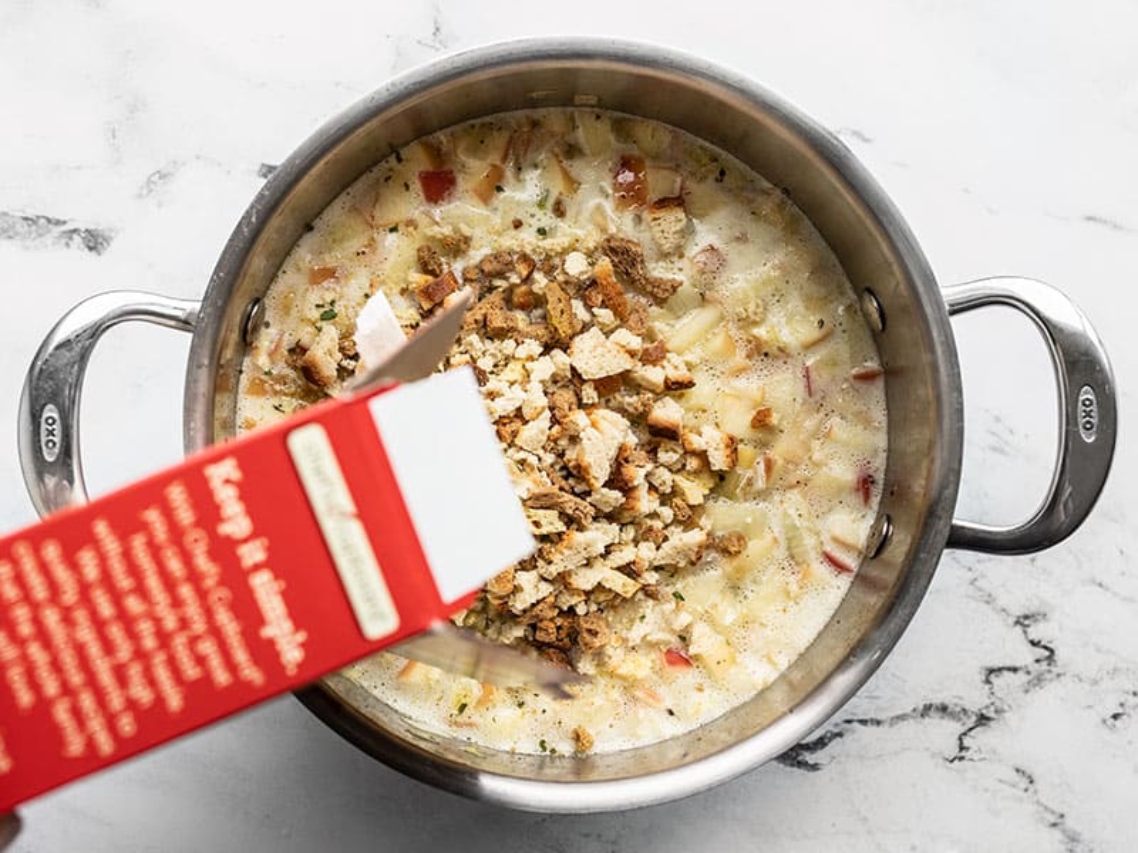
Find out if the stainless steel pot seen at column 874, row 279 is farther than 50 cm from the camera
Yes

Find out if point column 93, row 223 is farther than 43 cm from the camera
Yes

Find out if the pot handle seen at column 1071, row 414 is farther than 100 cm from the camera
No

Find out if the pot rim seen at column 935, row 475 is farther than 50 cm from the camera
Yes

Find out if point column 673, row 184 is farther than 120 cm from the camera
No

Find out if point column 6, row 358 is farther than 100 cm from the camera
No

